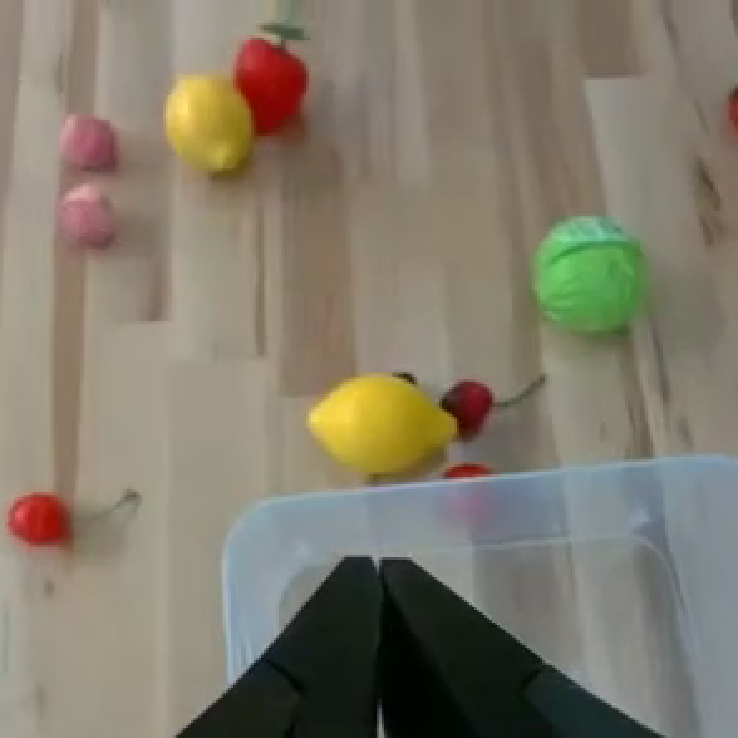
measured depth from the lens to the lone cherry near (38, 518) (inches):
13.8
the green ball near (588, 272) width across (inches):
1.9
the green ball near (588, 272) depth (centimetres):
35.5
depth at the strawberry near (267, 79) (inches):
15.9
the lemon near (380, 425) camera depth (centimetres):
33.7
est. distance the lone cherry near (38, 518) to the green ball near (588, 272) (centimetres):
26.2
